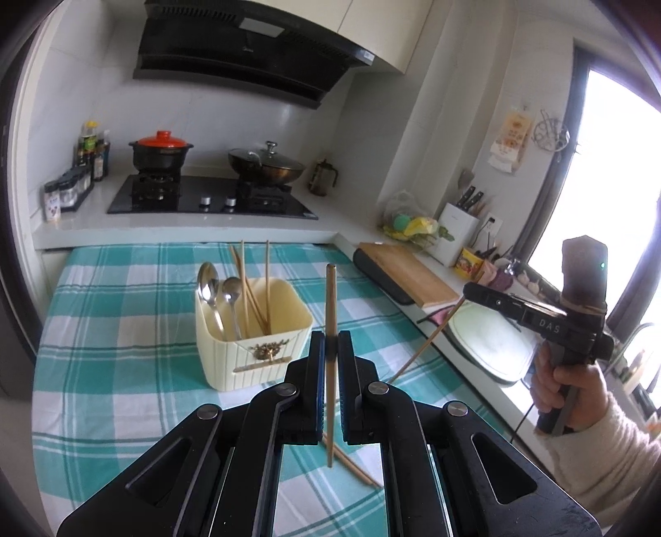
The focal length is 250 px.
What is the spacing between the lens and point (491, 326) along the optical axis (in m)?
0.663

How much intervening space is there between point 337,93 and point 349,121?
0.190 m

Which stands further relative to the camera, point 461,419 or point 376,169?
point 376,169

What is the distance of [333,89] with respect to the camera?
1.103 m

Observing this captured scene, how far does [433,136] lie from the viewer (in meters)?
0.976

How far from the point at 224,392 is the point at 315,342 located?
12.72 inches

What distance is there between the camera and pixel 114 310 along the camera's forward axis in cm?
36.7

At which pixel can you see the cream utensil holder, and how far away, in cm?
(252,351), 32.0 cm

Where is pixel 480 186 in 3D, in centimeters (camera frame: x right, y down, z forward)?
(70.2, -40.0, 97.6)

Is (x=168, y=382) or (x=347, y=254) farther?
(x=347, y=254)

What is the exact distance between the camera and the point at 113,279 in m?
0.424

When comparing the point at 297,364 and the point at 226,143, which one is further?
the point at 226,143

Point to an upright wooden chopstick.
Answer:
(330, 296)

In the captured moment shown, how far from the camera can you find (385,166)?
3.278 feet

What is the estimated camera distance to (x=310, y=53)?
75.6 cm

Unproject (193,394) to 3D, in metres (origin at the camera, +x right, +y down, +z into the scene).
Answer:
(-0.206, 0.186, 0.321)

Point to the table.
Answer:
(103,331)

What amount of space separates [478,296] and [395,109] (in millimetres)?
1023

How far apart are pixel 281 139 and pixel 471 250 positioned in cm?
104.6

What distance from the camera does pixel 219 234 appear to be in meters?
0.675
